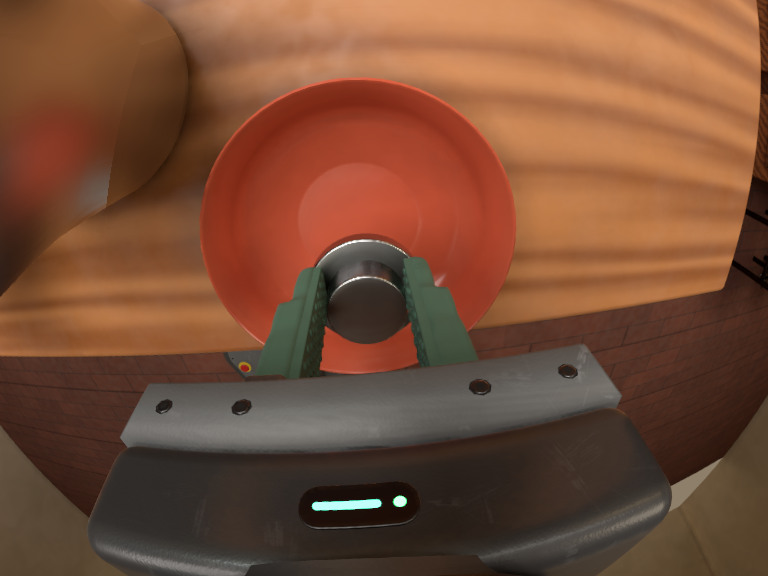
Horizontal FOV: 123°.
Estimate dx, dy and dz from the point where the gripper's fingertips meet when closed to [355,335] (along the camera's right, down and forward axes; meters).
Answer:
(-0.004, 0.025, -0.001)

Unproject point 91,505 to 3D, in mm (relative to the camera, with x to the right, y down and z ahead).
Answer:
(-3210, 2387, 2484)

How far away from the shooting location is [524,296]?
11.50 inches

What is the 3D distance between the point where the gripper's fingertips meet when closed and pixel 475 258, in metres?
0.11

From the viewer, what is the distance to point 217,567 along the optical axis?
39 millimetres

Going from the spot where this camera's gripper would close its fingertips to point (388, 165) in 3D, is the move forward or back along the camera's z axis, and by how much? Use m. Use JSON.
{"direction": "forward", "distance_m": 0.062}

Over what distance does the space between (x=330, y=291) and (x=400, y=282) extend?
3.1 cm

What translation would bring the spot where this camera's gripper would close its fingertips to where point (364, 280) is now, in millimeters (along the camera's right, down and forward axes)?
(1, 0, -15)

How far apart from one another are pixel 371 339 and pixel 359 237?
0.05 m

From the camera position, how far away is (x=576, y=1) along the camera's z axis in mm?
174

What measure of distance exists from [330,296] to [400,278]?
34 mm

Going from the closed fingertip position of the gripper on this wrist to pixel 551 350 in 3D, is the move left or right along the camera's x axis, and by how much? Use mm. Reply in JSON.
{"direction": "right", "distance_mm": 48}

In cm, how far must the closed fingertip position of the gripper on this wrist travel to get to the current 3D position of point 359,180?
9.6

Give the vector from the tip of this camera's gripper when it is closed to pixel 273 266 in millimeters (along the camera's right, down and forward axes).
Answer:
(-70, -12, 84)

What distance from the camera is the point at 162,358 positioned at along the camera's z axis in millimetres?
1496

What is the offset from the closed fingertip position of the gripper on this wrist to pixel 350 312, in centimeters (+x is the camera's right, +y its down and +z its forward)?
(-0.6, 1.4, -0.8)

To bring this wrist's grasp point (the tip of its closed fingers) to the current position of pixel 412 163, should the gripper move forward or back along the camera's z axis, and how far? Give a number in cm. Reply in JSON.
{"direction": "forward", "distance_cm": 5.9}

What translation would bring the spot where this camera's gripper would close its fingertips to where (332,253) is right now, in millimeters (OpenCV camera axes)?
(-14, -12, -4)

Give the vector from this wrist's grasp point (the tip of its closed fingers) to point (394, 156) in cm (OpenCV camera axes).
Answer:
(1.6, -8.2, 5.7)

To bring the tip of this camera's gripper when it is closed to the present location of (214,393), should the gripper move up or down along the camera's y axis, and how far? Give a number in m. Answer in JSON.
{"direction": "down", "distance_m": 0.027}
